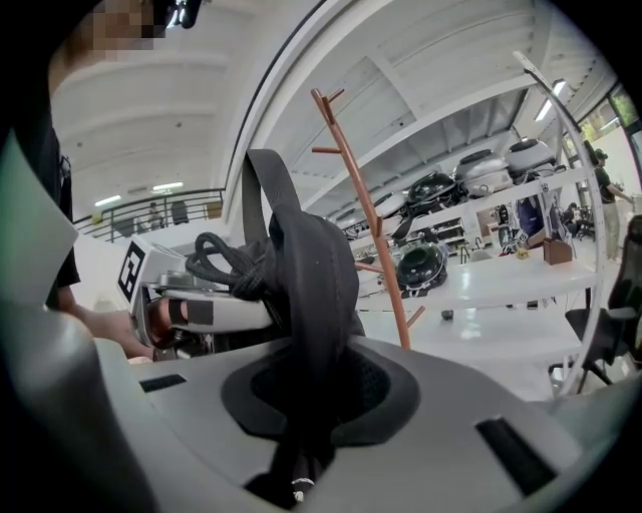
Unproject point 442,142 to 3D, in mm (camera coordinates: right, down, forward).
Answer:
(784, -763, 698)

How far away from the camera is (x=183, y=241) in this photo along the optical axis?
305.5 centimetres

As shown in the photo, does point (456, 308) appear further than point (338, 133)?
Yes

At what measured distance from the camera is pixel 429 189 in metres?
0.658

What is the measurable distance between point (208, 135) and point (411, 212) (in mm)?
3891

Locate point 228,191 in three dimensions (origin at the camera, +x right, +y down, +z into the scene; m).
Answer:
(-1.746, -1.226, 2.395)

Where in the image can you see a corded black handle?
(216, 263)

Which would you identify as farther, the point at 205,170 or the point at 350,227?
the point at 205,170

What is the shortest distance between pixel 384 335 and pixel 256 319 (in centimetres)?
155.5

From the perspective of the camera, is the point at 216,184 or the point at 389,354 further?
the point at 216,184

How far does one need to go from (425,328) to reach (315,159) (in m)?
2.712

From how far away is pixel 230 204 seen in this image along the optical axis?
276.6cm

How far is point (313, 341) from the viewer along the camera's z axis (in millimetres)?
78

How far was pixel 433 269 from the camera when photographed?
2.710ft

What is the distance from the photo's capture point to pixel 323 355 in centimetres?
8.0

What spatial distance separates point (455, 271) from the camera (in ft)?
3.057

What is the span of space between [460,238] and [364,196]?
5.271m

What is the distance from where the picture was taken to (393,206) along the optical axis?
86.0 centimetres
